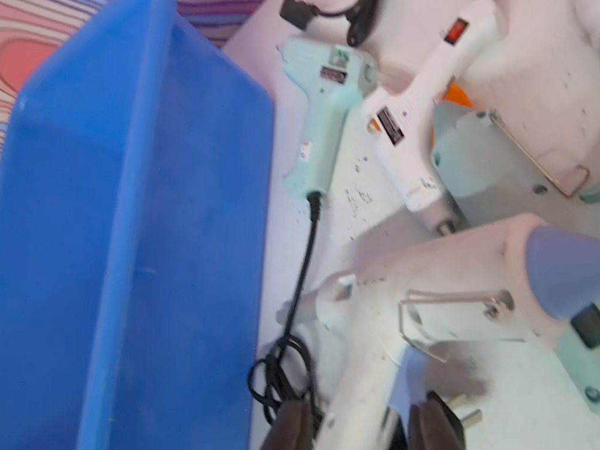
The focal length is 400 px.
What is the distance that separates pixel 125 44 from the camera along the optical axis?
355 mm

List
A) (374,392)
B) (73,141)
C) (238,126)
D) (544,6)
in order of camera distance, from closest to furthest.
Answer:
(374,392), (544,6), (238,126), (73,141)

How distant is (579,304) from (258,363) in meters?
0.254

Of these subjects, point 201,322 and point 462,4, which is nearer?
point 462,4

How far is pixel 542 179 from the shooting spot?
0.171 metres

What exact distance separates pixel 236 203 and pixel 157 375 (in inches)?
5.00

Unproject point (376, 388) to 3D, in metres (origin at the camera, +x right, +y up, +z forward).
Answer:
(0.036, -0.068, 0.180)

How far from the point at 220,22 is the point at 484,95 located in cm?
35.3

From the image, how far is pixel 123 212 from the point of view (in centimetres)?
26.1

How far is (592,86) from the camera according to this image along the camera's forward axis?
188 mm

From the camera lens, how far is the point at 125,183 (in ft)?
0.869

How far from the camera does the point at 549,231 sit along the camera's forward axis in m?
0.127

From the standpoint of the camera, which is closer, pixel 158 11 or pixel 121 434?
pixel 121 434

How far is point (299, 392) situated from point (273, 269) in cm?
9.3

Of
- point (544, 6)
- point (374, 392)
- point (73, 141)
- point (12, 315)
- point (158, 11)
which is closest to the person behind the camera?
point (374, 392)

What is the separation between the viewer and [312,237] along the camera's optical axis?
0.305 meters

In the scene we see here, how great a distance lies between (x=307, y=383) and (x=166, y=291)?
11.3cm

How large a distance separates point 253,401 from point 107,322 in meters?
0.136

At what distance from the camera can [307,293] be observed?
308mm

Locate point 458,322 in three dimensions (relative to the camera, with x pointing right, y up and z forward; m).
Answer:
(0.062, -0.035, 0.149)

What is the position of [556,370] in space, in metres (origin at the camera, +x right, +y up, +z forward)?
(0.129, -0.068, 0.184)

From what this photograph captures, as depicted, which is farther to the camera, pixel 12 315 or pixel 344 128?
pixel 12 315

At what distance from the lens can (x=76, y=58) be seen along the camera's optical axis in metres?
0.388
